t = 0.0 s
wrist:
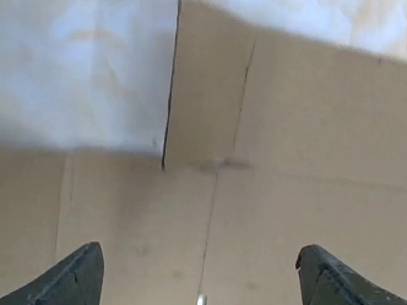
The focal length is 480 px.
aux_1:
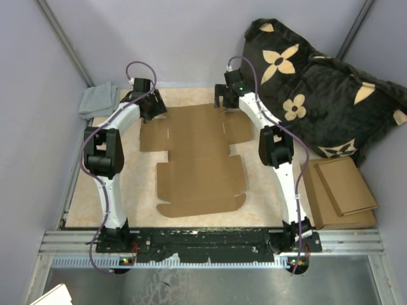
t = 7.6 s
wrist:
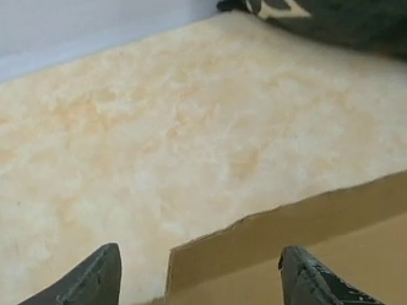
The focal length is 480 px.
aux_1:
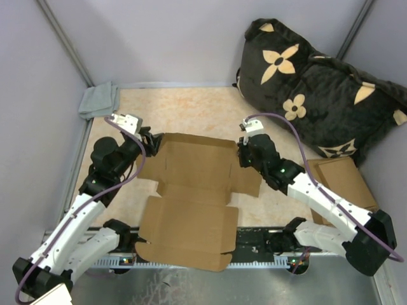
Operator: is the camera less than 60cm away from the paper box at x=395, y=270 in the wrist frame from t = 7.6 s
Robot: yes
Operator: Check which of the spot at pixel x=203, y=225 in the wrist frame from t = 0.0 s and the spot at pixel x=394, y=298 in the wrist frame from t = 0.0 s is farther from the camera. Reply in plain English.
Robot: Measured from the camera, the farther of the spot at pixel x=203, y=225 in the wrist frame from t = 0.0 s and the spot at pixel x=394, y=298 in the wrist frame from t = 0.0 s is the spot at pixel x=203, y=225 in the wrist frame from t = 0.0 s.
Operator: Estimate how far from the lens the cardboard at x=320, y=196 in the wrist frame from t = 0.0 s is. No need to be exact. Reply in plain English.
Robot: The estimated depth of the cardboard at x=320, y=196 in the wrist frame from t = 0.0 s from the camera is 23cm.
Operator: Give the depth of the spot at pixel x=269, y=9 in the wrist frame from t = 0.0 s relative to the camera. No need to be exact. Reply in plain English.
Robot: From the lens, the spot at pixel x=269, y=9 in the wrist frame from t = 0.0 s is about 21cm away.
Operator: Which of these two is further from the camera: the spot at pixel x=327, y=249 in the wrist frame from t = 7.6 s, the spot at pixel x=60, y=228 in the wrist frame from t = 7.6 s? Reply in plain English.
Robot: Checking the spot at pixel x=327, y=249 in the wrist frame from t = 7.6 s against the spot at pixel x=60, y=228 in the wrist frame from t = 7.6 s, the farther from the camera turns out to be the spot at pixel x=60, y=228 in the wrist frame from t = 7.6 s.
